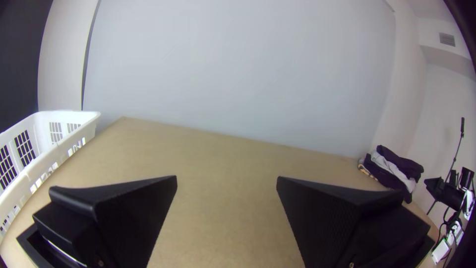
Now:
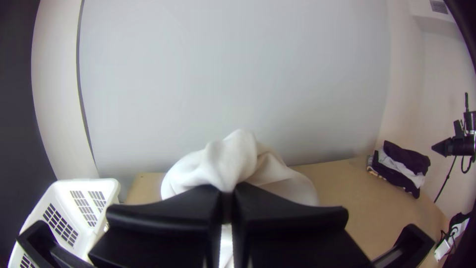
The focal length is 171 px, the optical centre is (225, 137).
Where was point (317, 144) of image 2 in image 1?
[309, 138]
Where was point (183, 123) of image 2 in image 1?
[180, 82]
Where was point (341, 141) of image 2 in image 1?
[333, 142]
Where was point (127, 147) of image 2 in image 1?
[118, 97]
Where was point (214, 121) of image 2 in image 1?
[211, 86]
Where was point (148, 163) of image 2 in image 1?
[135, 118]
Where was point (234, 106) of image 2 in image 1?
[234, 77]
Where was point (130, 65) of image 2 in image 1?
[146, 19]
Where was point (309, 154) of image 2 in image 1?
[299, 146]
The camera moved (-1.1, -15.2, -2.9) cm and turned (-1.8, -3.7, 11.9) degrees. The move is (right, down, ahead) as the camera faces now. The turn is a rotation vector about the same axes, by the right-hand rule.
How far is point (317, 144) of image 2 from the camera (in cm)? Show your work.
Match in image 1: (309, 138)
Lens distortion: too large to triangulate
Depth ≈ 80.3 cm
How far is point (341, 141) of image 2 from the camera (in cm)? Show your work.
Match in image 1: (333, 142)
Lens distortion: too large to triangulate
Depth ≈ 82.0 cm
